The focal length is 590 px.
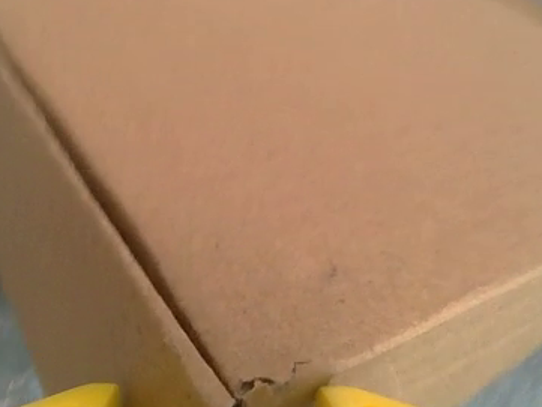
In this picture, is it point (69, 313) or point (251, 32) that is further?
point (251, 32)

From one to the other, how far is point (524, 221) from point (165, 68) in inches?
3.47

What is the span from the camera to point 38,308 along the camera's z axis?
12.3 cm

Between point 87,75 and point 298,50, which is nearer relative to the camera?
point 87,75

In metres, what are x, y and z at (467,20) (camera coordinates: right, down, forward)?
(0.077, -0.073, 0.240)

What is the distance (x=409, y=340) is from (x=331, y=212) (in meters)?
0.03

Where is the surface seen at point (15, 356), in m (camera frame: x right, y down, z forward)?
(-0.080, 0.048, 0.178)

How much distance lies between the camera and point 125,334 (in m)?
0.09

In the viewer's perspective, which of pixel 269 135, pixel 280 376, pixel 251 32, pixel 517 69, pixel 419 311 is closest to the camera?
pixel 280 376

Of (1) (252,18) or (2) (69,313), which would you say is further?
(1) (252,18)

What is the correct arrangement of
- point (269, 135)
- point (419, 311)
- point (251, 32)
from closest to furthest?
point (419, 311) → point (269, 135) → point (251, 32)

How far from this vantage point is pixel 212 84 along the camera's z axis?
132mm

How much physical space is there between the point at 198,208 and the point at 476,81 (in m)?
0.12

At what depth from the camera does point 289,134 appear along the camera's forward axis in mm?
128

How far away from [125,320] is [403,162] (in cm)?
7.5

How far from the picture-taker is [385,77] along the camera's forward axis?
16.9 centimetres

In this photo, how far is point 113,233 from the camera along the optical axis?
3.62 inches

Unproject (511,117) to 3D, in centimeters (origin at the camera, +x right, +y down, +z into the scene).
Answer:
(7.0, -2.5, 18.0)

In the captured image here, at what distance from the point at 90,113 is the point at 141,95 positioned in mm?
14

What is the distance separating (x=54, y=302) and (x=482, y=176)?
0.10 m

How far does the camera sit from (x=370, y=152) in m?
0.14

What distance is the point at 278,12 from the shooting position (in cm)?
17.5

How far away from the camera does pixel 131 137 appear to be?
0.11 meters
